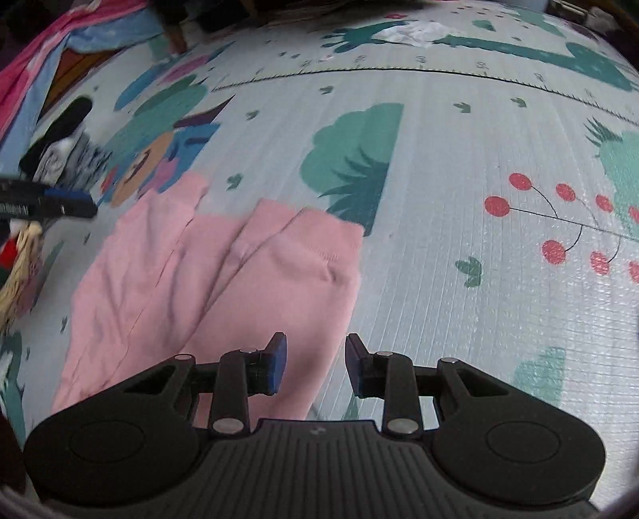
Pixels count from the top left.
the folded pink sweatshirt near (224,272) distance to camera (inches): 9
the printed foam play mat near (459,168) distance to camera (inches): 10
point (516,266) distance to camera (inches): 8
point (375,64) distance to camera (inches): 15
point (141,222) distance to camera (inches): 12
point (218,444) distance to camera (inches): 2
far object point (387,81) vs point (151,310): point (387,81)
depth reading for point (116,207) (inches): 16
